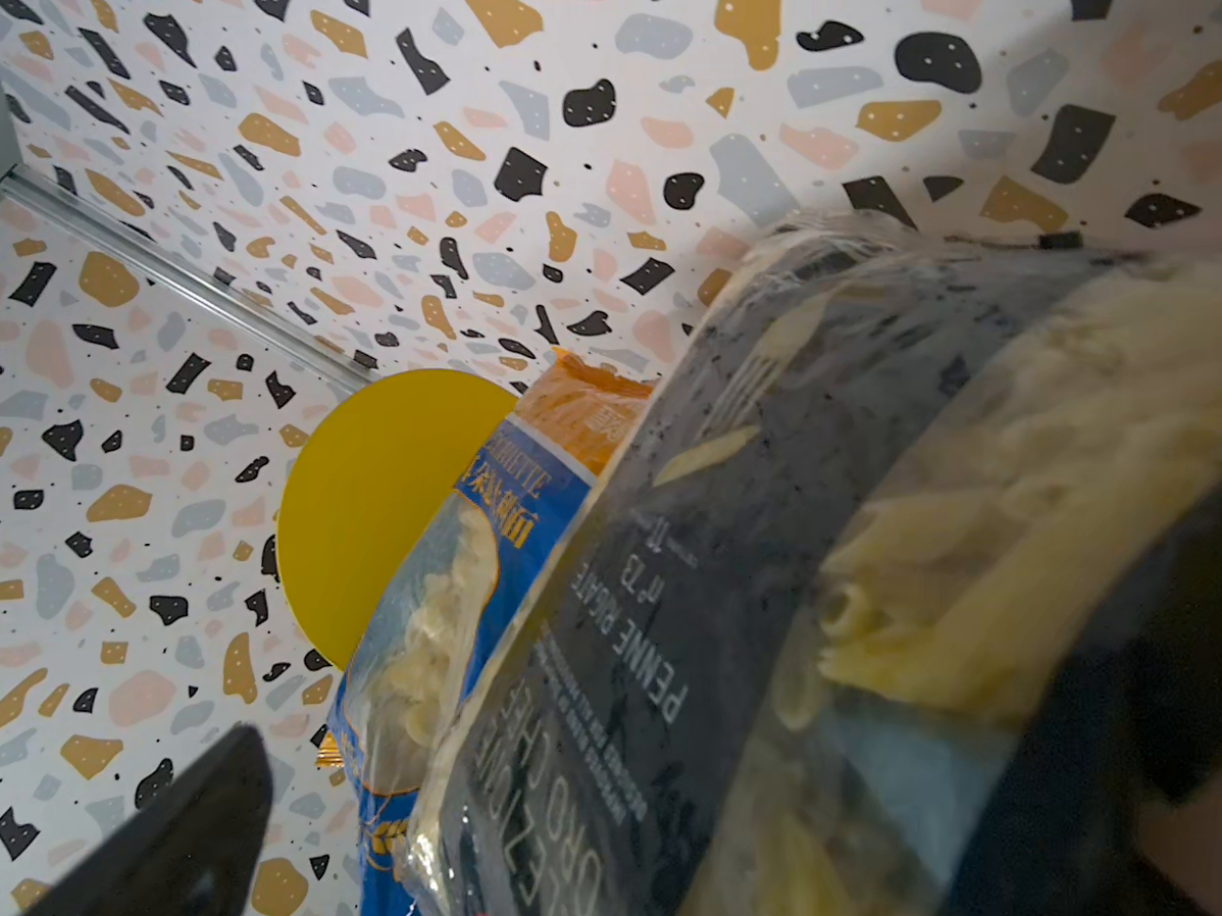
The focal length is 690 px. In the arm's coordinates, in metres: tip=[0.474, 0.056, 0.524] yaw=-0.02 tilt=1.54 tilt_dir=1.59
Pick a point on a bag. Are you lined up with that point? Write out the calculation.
Bag: pixel (593, 400)
Spot straight below the gripper: (751, 840)
Gap right in the image ≈ -0.070 m
Gap up in the image ≈ 0.227 m
Image right, in the arm's axes = (cos(yaw), sin(yaw)) = (cos(-0.02), sin(-0.02)) = (1.000, -0.020)
Image up, in the arm's axes = (-sin(yaw), cos(yaw)) = (0.020, 1.000)
Move = gap right × image right + gap up × image up = -0.070 × (1.000, -0.020) + 0.227 × (0.020, 1.000) = (-0.065, 0.228) m
Goal = tip + move = (0.474, 0.056) + (-0.065, 0.228) = (0.409, 0.284) m
Distance to move = √((-0.065)² + 0.228²) = 0.237 m
Lined up (within 0.02 m)? 0.237 ≥ 0.02, so no
